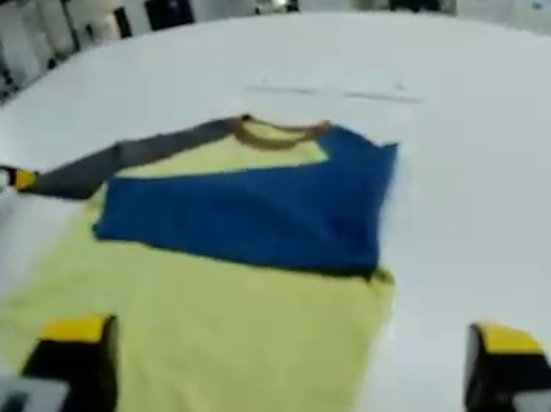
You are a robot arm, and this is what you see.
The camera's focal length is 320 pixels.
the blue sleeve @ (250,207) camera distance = 12.1 inches
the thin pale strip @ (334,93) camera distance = 18.3 inches
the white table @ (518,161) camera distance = 11.2 inches
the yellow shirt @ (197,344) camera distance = 8.6 inches
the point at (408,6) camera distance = 97.9 inches
